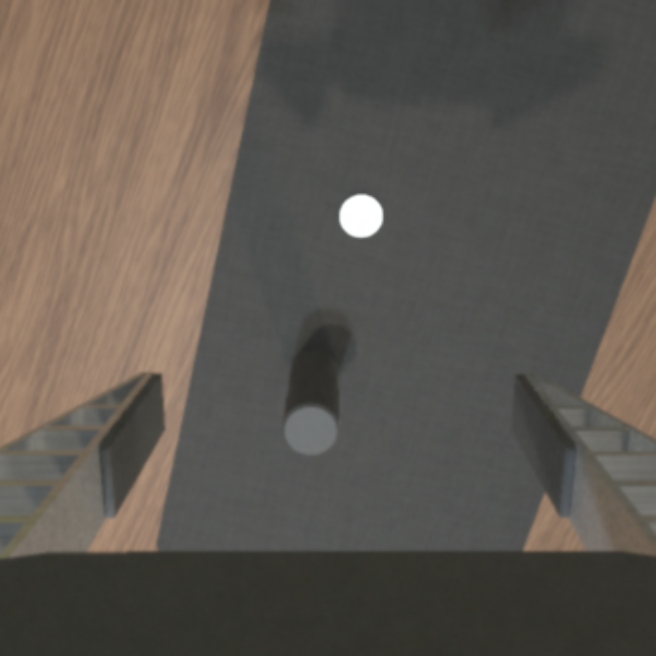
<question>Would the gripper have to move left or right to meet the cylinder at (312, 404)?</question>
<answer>left</answer>
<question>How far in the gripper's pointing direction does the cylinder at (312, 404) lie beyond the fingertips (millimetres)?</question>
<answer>141</answer>
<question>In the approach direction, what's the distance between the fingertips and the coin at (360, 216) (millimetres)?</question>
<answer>206</answer>
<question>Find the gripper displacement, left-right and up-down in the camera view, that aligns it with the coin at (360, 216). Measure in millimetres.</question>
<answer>right: 12 / up: 12</answer>
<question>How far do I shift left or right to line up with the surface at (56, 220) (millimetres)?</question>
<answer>left: 163</answer>
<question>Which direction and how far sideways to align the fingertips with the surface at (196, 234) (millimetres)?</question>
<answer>left: 84</answer>
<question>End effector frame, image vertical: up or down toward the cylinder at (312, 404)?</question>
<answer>down</answer>
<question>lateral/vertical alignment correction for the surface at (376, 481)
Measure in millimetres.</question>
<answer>right: 23 / down: 163</answer>
